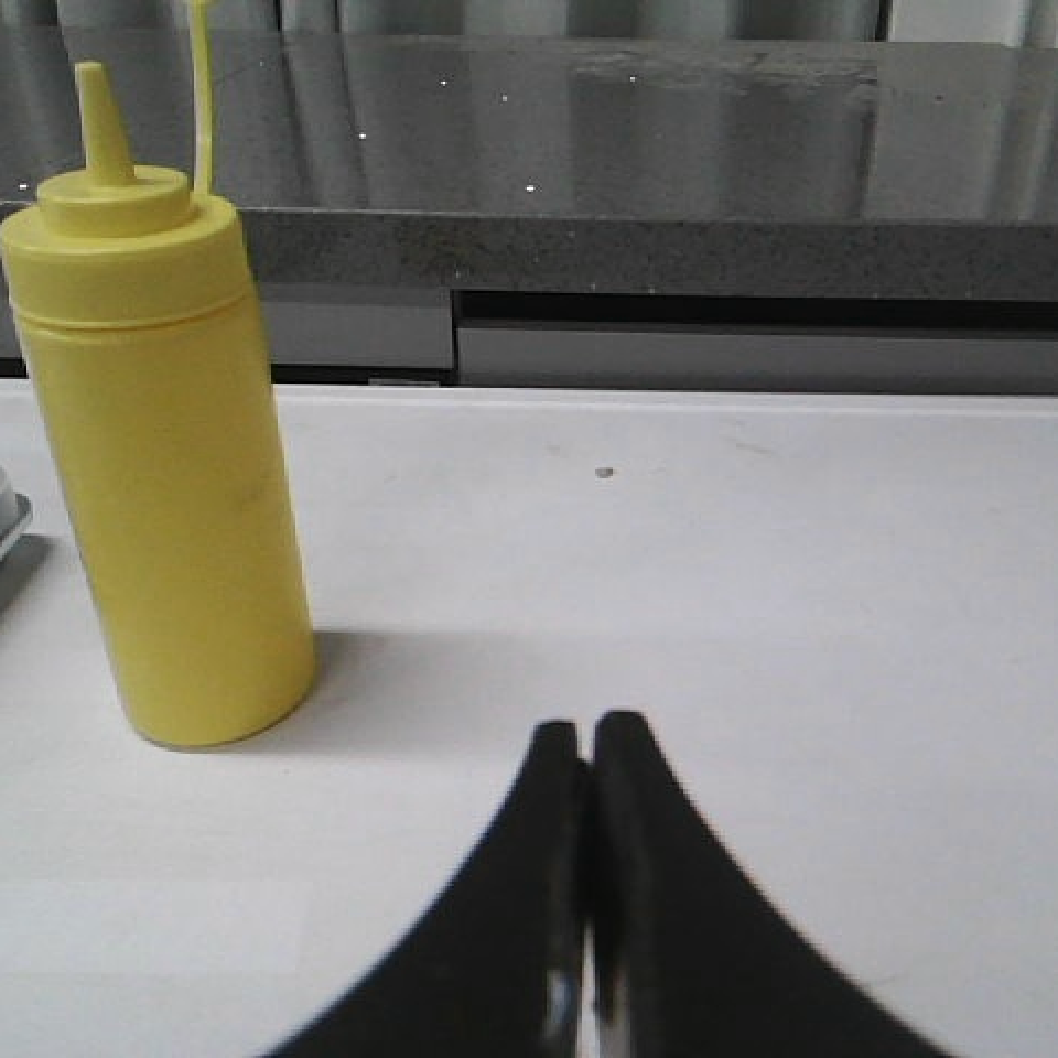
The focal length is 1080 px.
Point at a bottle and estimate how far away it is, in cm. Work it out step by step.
Pixel: (155, 441)
Edges: (92, 62), (210, 748)
Size in pixels = sqrt((210 - 92)^2 + (748 - 62)^2) = 696 px
Real size: about 20.1 cm
Depth = focal length * real size / size in pixels = 1080 * 20.1 / 696 = 31.2 cm
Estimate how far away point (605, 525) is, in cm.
46.9
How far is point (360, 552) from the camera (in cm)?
44.8
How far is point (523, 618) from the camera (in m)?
0.411
